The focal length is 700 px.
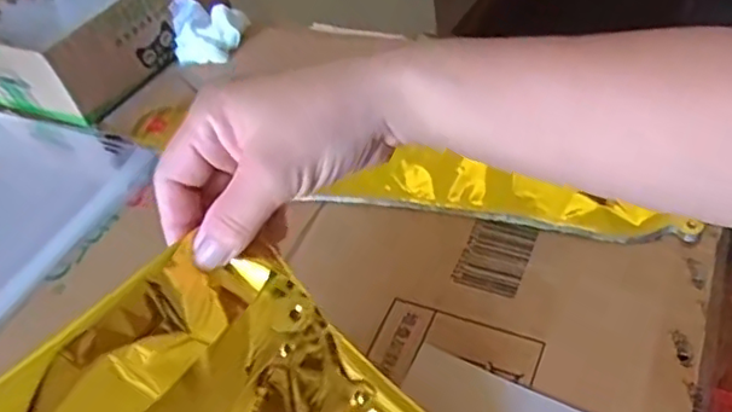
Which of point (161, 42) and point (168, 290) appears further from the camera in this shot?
point (161, 42)

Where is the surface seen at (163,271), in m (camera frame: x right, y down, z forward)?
(-0.083, 0.027, 0.310)

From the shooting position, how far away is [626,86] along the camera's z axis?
27.8cm

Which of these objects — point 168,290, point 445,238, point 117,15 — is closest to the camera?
point 168,290

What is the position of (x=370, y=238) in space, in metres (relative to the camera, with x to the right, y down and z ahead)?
(0.004, 0.021, 0.460)

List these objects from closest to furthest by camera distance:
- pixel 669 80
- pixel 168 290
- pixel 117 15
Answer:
pixel 669 80 → pixel 168 290 → pixel 117 15

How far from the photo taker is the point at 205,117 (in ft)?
1.005

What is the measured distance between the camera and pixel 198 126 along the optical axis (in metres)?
0.309

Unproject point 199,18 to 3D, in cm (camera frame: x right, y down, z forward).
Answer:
(-14.0, -16.0, 61.2)

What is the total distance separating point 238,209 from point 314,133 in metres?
0.044

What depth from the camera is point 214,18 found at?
24.00 inches

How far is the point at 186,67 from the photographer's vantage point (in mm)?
623

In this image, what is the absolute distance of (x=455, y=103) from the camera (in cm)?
29.4

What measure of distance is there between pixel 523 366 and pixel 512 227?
0.095 meters

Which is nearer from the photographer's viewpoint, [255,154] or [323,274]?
[255,154]

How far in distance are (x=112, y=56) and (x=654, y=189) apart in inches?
17.66

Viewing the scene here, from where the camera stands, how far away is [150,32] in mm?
602

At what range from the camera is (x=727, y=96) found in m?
0.265

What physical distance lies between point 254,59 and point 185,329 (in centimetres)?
37.3

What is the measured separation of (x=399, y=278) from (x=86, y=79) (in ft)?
0.966

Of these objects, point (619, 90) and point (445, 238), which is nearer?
point (619, 90)

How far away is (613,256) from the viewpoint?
1.339 feet

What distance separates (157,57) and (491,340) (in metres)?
0.390
